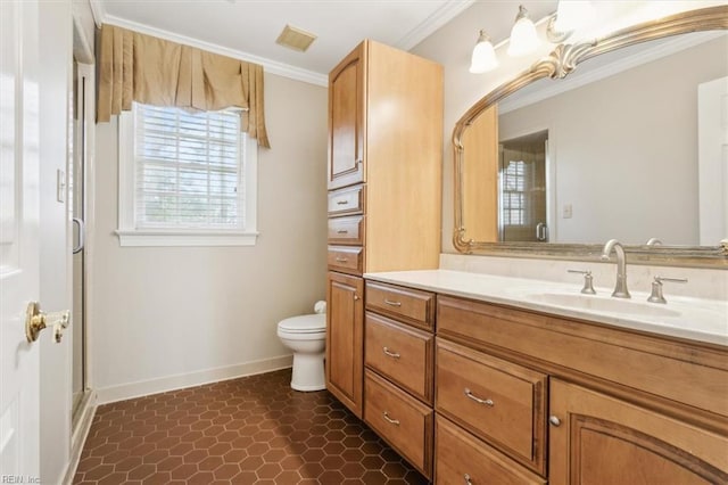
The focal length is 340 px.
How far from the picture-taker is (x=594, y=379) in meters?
0.89

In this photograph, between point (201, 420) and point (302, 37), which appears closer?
point (201, 420)

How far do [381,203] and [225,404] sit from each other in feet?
5.39

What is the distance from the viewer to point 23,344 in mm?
600

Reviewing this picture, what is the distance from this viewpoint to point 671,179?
1.27 m

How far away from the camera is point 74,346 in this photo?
2.01 metres

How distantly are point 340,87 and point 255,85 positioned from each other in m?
0.89

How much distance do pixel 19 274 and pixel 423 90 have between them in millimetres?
2029

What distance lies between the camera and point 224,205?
2619 mm

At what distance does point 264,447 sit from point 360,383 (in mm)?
581

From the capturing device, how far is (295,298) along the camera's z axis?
9.46 ft

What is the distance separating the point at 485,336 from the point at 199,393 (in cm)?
209

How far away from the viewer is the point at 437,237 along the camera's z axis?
2.15 m

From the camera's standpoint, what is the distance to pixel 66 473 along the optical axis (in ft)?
4.84

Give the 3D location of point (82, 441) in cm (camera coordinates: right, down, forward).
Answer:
(-146, 103, 176)

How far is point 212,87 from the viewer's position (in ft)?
8.07

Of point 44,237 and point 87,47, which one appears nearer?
point 44,237

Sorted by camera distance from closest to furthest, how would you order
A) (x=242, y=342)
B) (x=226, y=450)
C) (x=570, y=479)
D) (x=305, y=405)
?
(x=570, y=479), (x=226, y=450), (x=305, y=405), (x=242, y=342)

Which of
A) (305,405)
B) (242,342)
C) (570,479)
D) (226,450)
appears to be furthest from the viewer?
(242,342)

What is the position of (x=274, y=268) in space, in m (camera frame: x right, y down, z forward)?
(-0.74, 0.21, 2.80)

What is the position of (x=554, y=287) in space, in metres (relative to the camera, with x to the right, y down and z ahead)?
(0.82, 0.19, 1.47)

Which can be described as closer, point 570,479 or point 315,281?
point 570,479

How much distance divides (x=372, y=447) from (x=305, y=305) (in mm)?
1387
